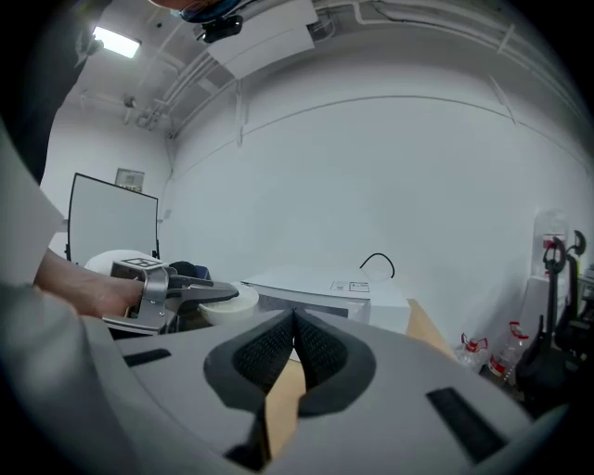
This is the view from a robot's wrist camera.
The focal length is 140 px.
Operator: Distance from the spot at pixel (244, 267) to the bowl at (230, 302)? Give it in cm. A rough figure will do. Return JSON.
Robot: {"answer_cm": 95}
Operator: Distance from the spot at pixel (173, 252) to the spot at pixel (244, 135)? Give it in cm. A rough figure will do. Return JSON.
Robot: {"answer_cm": 180}
Operator: Distance from the spot at pixel (275, 119) to the spot at pixel (223, 224)? Give it in cm. A rough figure will do. Return JSON.
Robot: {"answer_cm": 101}
